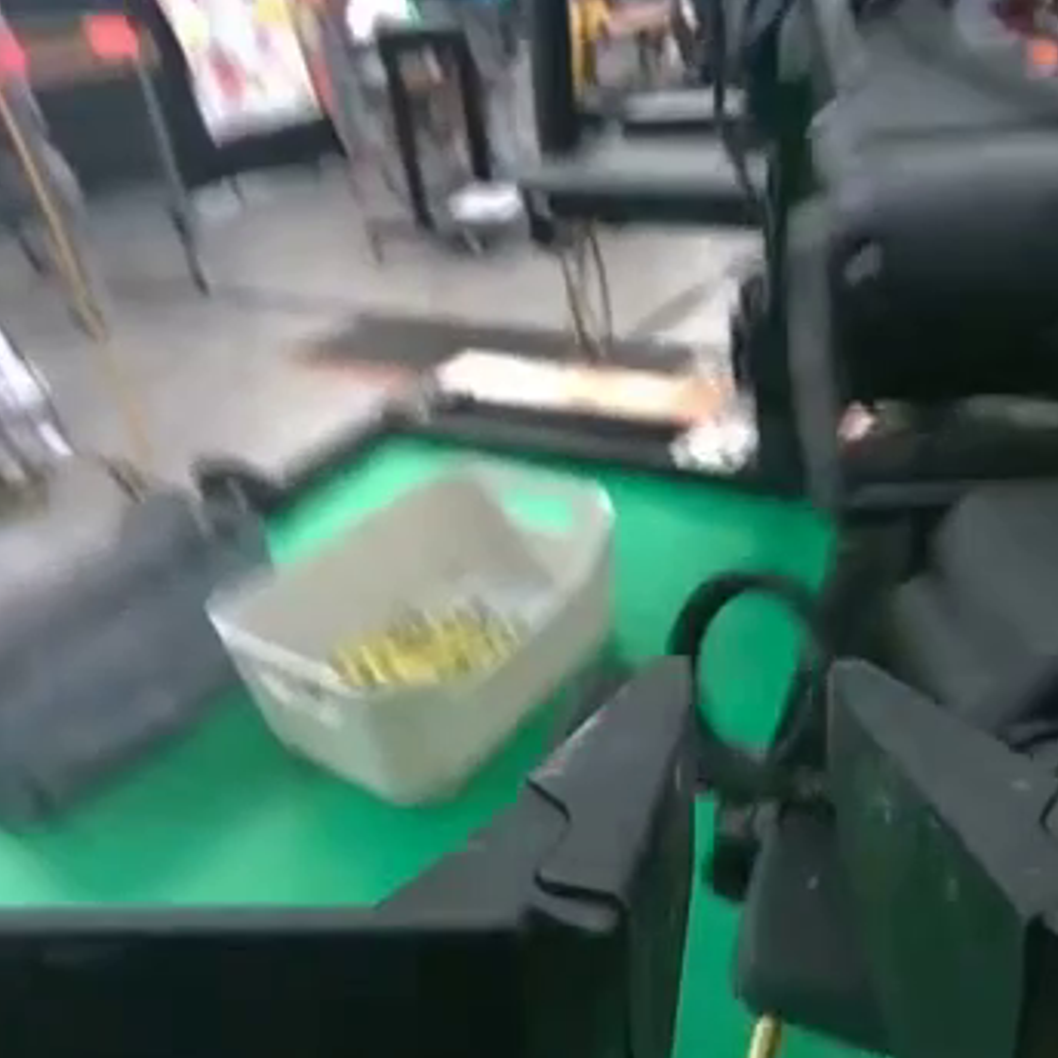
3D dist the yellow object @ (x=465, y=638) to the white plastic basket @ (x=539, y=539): 0.075 m
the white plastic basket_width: 0.201 m
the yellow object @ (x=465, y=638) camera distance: 0.597 m
